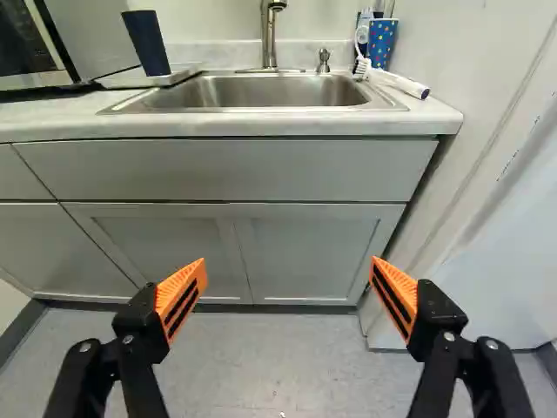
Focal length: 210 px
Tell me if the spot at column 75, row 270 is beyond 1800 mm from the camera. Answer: nope
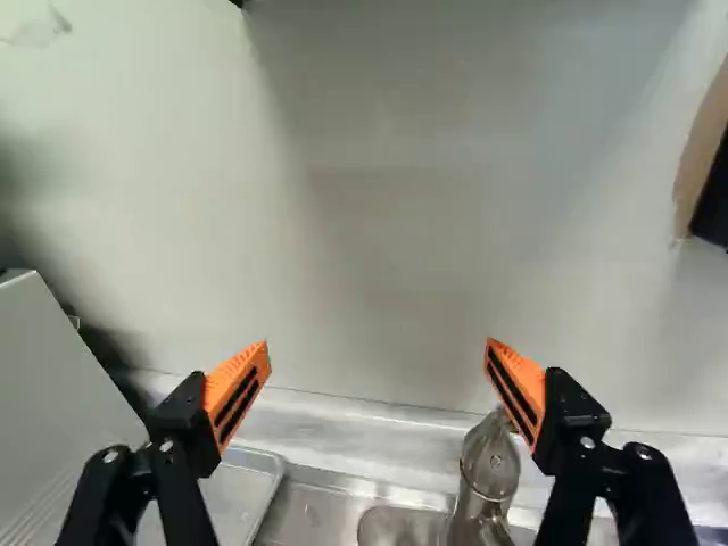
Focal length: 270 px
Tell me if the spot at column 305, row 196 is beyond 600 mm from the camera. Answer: nope
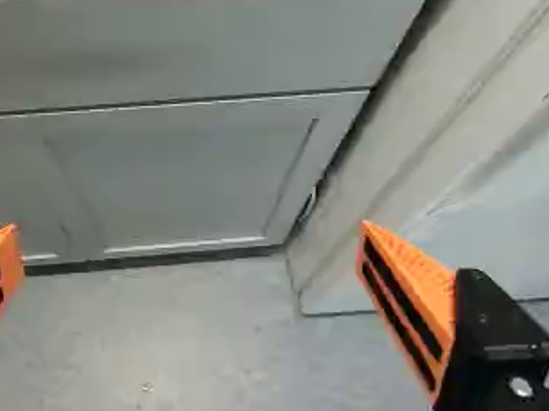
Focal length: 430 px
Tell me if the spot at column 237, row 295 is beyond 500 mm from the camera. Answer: yep
